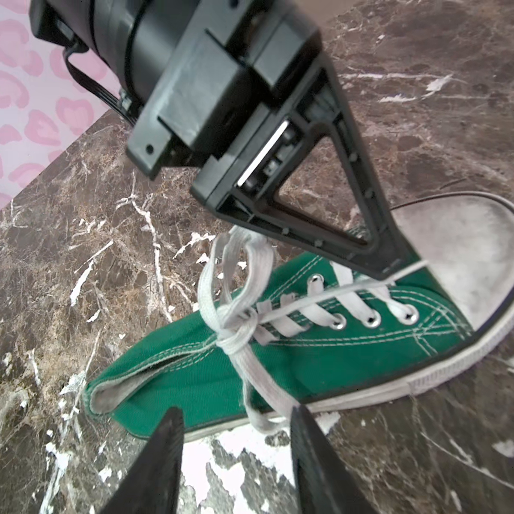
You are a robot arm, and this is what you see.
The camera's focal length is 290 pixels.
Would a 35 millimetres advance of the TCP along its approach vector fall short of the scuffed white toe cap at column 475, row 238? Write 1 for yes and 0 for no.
1
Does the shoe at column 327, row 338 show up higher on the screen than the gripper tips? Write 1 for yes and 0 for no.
1
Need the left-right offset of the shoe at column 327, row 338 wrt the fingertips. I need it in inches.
right: 2.1
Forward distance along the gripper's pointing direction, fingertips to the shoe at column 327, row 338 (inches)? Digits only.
2.4
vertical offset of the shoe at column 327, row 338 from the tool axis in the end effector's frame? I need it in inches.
down: 0.8
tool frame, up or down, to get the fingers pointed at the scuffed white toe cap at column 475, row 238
up
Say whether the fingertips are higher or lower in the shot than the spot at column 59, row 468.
higher
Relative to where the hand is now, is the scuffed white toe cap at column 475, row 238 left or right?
right
